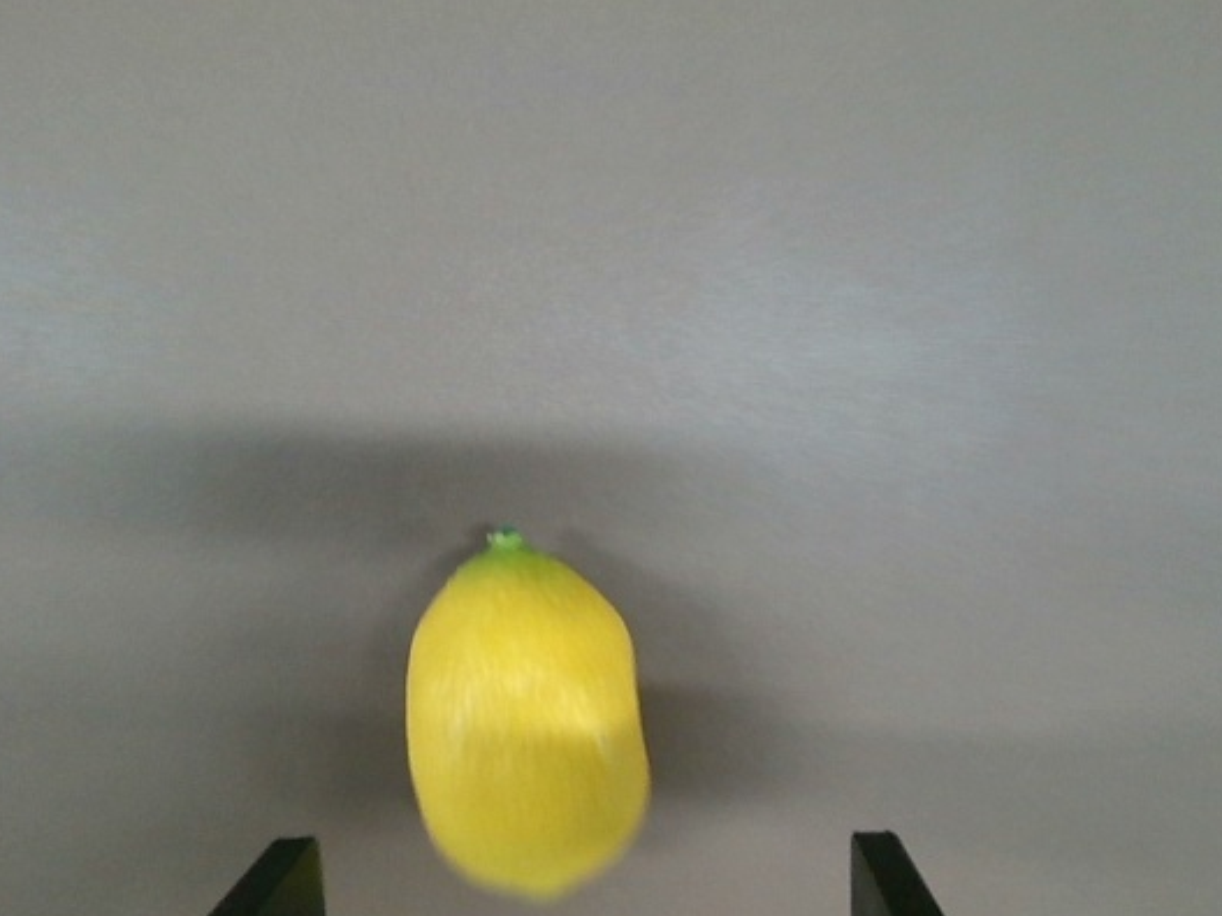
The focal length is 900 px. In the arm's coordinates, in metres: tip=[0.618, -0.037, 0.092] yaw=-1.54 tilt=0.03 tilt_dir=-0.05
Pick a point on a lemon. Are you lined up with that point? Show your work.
Lemon: at (520, 675)
Going straight down, the gripper lands at: (601, 740)
Offset right in the image ~ -0.018 m
Offset up in the image ~ 0.017 m
Image right, in the arm's axes = (cos(yaw), sin(yaw)) = (cos(-1.54), sin(-1.54)) = (0.031, -1.000)
Image up, in the arm's axes = (-sin(yaw), cos(yaw)) = (1.000, 0.031)
Move = offset right * image right + offset up * image up = -0.018 * (0.031, -1.000) + 0.017 * (1.000, 0.031) = (0.016, 0.019) m
New position = tip + move = (0.618, -0.037) + (0.016, 0.019) = (0.634, -0.018) m
Length of the move = sqrt(0.016**2 + 0.019**2) = 0.025 m
Lined up (within 0.02 m)? 0.025 >= 0.02, so no
